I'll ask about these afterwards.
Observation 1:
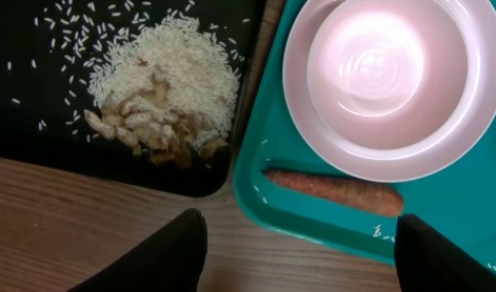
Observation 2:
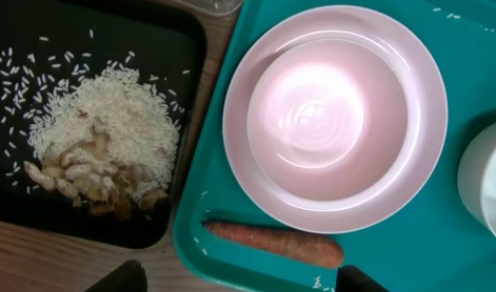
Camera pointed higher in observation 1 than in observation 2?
No
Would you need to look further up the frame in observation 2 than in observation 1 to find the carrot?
No
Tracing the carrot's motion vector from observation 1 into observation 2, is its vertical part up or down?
Down
